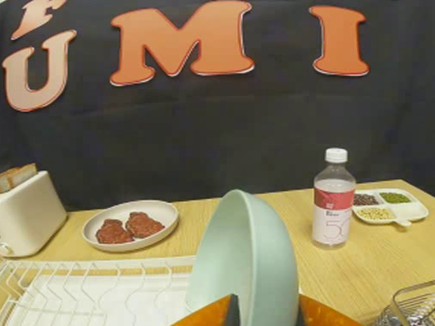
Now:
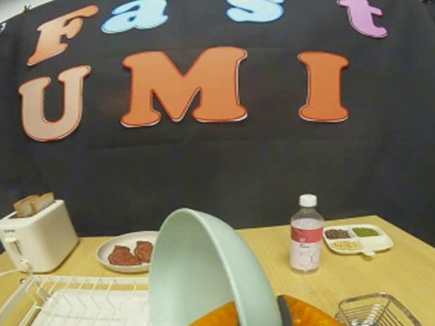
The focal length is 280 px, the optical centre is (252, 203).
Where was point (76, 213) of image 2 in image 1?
[64, 185]
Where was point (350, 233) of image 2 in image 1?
[378, 198]
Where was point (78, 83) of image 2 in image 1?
[63, 48]
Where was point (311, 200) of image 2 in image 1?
[340, 155]
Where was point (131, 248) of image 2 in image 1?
[123, 221]
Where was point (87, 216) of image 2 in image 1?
[76, 188]
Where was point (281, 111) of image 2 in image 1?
[292, 64]
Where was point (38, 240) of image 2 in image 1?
[16, 218]
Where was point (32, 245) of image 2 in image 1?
[9, 224]
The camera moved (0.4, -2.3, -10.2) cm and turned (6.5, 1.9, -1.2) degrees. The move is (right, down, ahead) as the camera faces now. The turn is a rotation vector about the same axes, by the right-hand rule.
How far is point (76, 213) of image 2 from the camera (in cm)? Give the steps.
Match in image 1: (64, 185)
Lens distortion: too large to triangulate
Depth ≈ 74.9 cm
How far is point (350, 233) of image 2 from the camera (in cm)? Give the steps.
Match in image 1: (378, 198)
Lens distortion: too large to triangulate
Depth ≈ 65.7 cm
